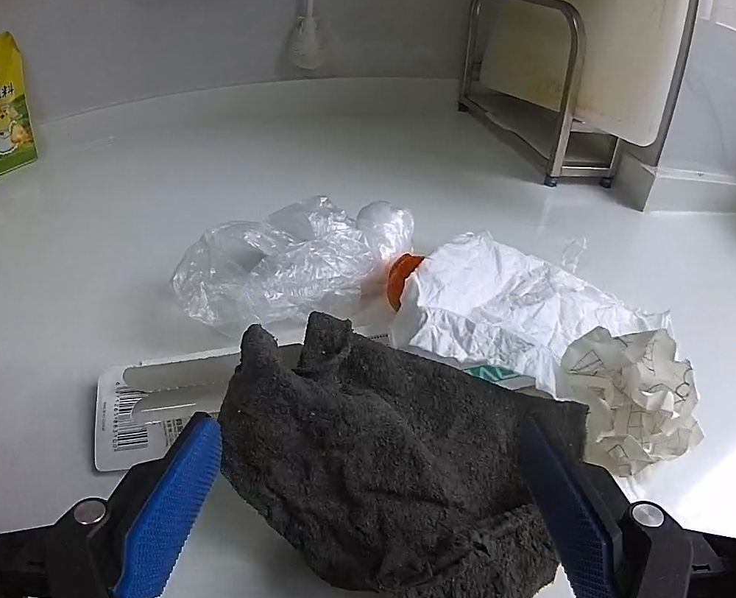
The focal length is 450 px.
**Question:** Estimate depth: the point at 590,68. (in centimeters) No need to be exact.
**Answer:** Estimated at 30 centimeters.

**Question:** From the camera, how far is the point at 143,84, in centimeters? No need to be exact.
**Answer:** I'd estimate 44 centimeters.

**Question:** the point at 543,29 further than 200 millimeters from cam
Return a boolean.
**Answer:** True

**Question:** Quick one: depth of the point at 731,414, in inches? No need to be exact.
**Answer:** 8 inches.

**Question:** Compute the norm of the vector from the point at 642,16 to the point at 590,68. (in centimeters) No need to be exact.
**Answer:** Approximately 7 centimeters.

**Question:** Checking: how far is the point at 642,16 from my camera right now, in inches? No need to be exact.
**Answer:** It's 10 inches away.

